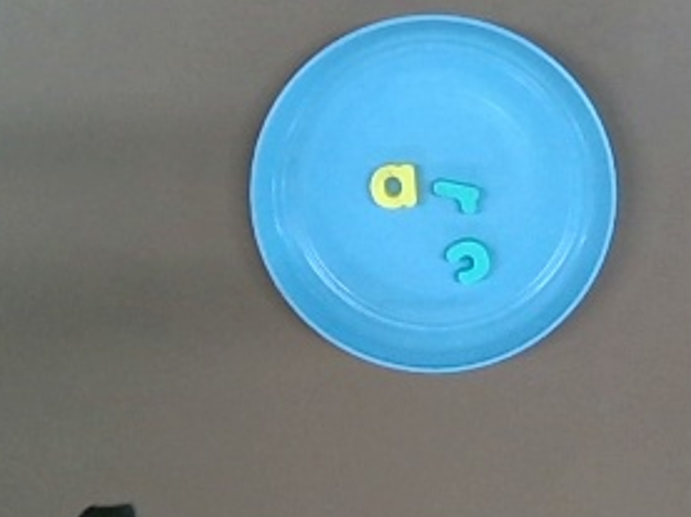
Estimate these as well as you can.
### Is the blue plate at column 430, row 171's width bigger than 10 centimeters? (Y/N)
Y

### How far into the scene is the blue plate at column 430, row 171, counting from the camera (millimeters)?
542 millimeters

